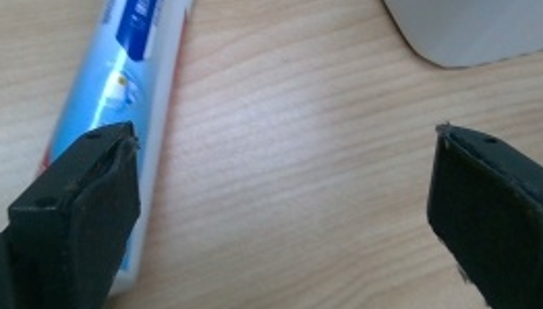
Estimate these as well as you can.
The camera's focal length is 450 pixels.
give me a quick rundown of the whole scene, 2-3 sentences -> A blue and white tube lies on a pale wood-grain surface at the left, partly hidden behind the left black gripper finger. A smooth grey object is cut off at the top right, and the other gripper finger is at the right edge. Nothing is held between the fingers, and the image is a bit blurry.
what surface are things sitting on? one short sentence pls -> They are on a light wood-grain surface.
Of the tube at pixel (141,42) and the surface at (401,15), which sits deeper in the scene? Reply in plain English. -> Checking the tube at pixel (141,42) against the surface at (401,15), the farther from the camera turns out to be the surface at (401,15).
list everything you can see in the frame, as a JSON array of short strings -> ["blue and white tube", "smooth grey object with a rounded corner, partly out of frame", "two black gripper fingers", "light wood-grain surface"]
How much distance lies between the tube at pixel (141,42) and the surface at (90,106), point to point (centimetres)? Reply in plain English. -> distance from the tube at pixel (141,42) to the surface at (90,106) is roughly 2.8 centimetres
